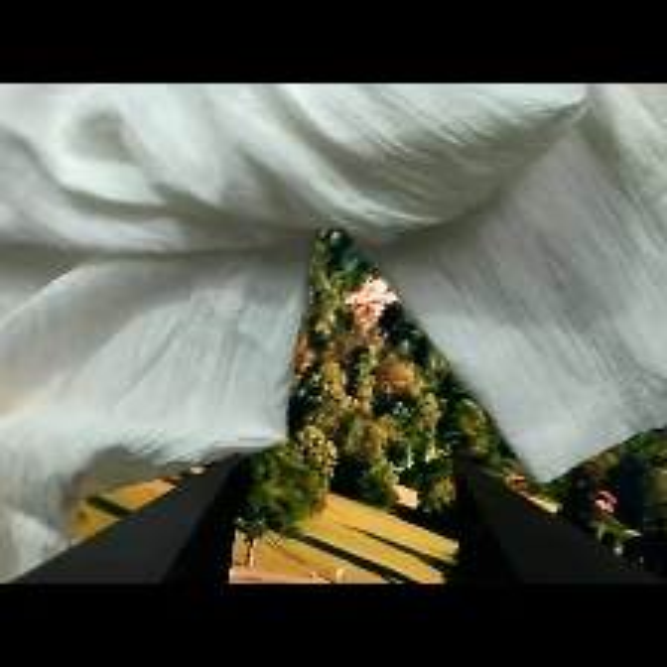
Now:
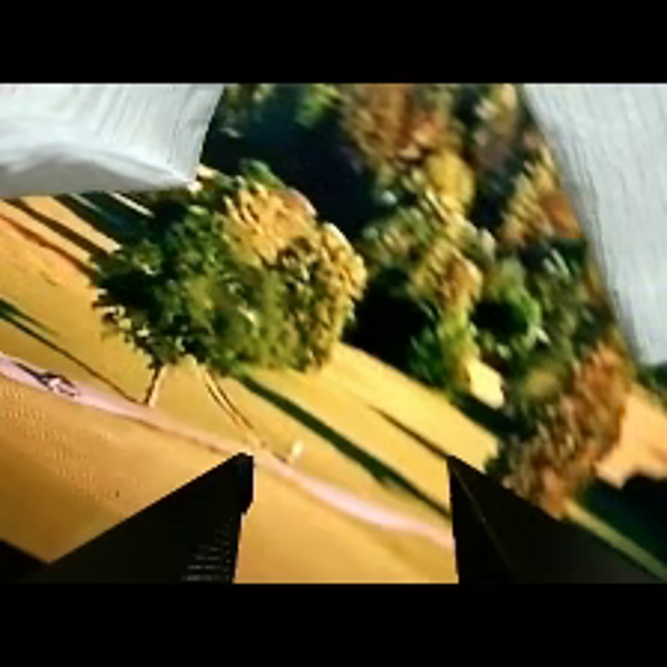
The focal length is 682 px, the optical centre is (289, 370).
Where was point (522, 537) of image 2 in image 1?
on the gripper
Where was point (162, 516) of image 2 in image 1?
on the gripper
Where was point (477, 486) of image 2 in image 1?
on the gripper
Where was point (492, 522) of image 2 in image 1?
on the gripper
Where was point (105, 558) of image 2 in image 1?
on the gripper
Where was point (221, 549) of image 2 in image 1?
on the gripper
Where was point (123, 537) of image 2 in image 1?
on the gripper
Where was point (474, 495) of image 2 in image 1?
on the gripper
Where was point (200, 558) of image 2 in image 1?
on the gripper
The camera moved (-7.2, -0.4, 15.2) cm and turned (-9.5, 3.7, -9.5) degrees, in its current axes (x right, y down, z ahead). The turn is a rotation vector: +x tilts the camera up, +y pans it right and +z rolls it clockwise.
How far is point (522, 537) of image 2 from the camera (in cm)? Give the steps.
In image 1: it moves with the camera, so can't triangulate
Depth ≈ 11.9 cm
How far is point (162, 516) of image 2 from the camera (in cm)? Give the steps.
In image 1: it moves with the camera, so can't triangulate
Depth ≈ 12.6 cm
